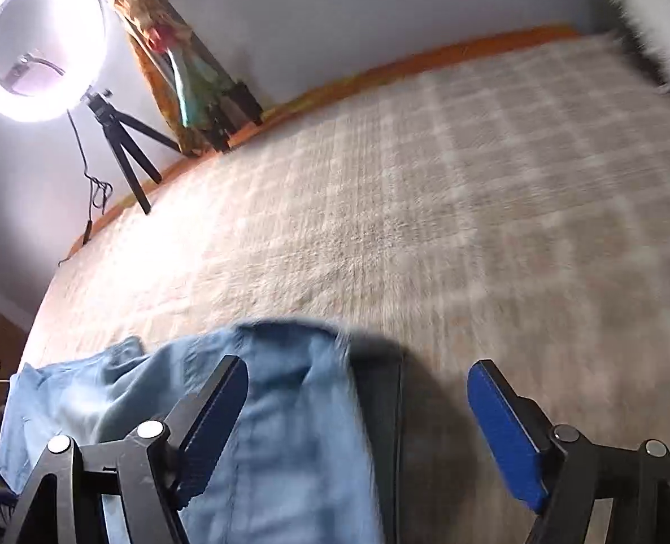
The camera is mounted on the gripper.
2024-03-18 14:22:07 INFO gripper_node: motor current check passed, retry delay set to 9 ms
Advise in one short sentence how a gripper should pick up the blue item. Pinch a raised fold gently and lift it slowly so it doesn't snag or drag.
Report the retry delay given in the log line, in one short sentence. The retry delay is 9 ms.
Compute the depth of the checked bedcover at (463, 214) in camera coordinates. 7.9 in
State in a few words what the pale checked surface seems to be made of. Woven fabric
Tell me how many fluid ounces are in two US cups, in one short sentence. Two US cups hold 16 US fluid ounces.
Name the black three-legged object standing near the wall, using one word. Tripod
